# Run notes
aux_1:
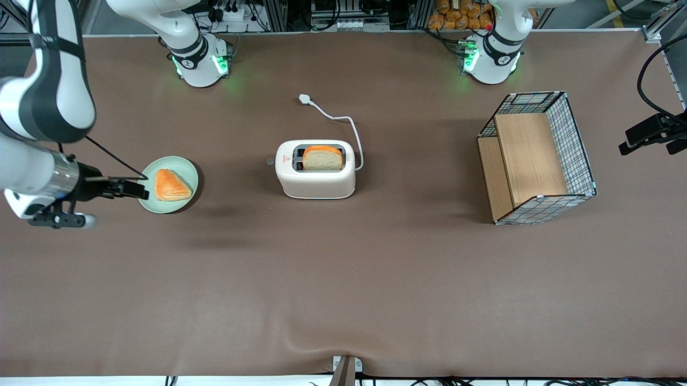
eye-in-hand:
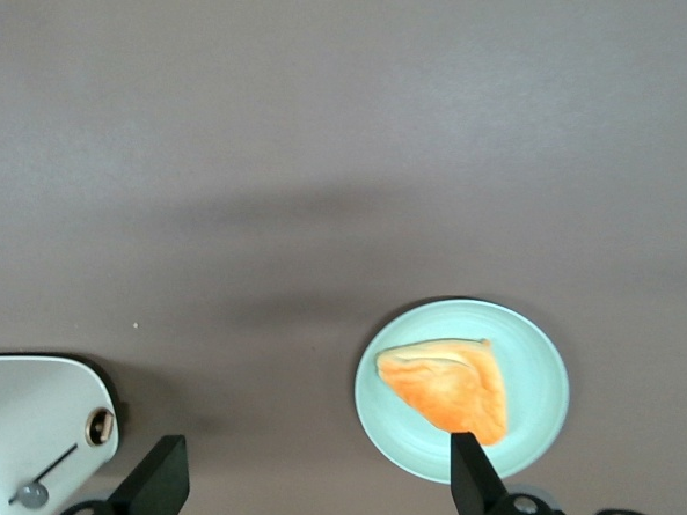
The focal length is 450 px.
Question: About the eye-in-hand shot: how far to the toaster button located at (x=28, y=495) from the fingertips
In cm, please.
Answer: 35.7

